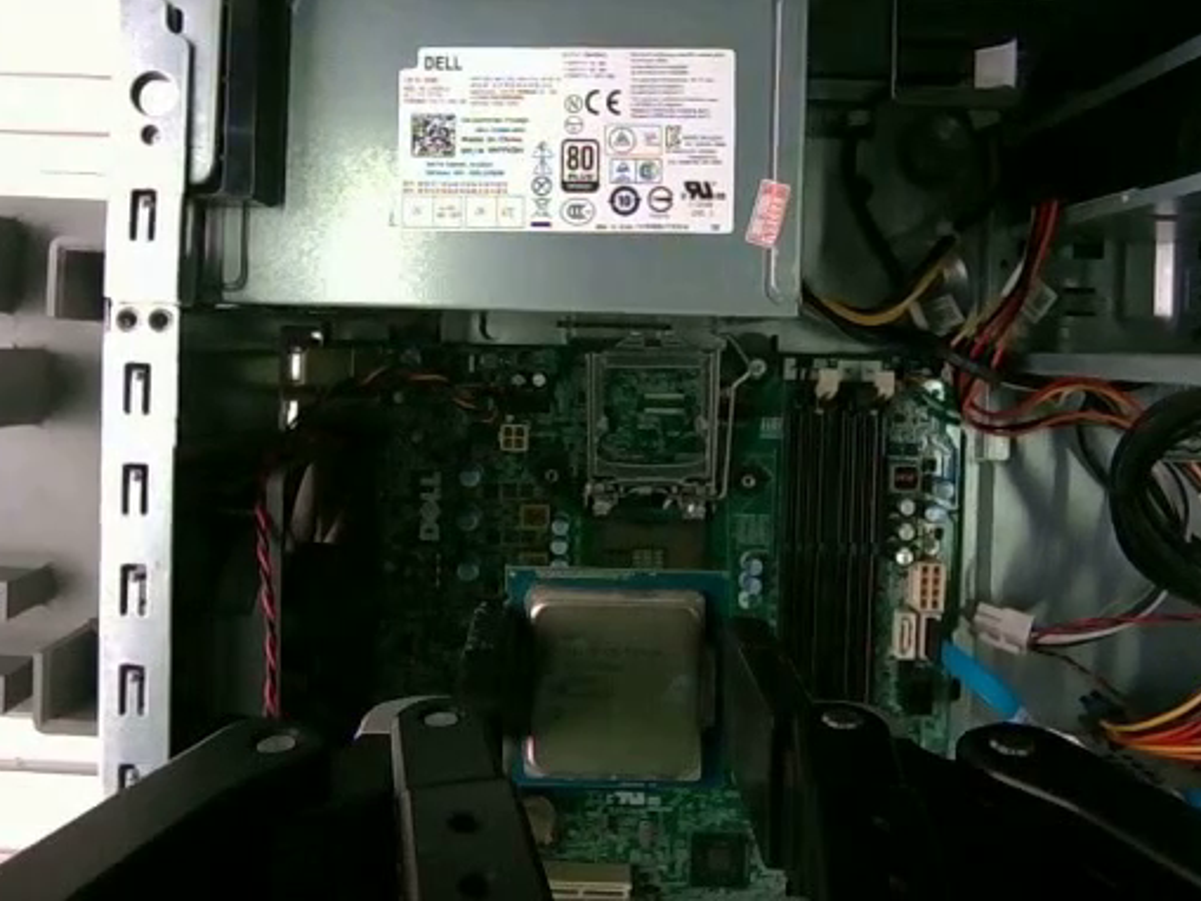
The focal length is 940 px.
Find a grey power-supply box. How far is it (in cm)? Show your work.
Position in the image: (522, 135)
Edges: (288, 132), (799, 144)
Apparent size = sqrt((799 - 288)**2 + (144 - 132)**2) = 511 px
Physical size ~ 11.9 cm
Depth = focal length * physical size / apparent size = 940 * 11.9 / 511 = 21.9 cm
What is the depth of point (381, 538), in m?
0.361
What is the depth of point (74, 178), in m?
0.379
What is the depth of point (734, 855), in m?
0.357
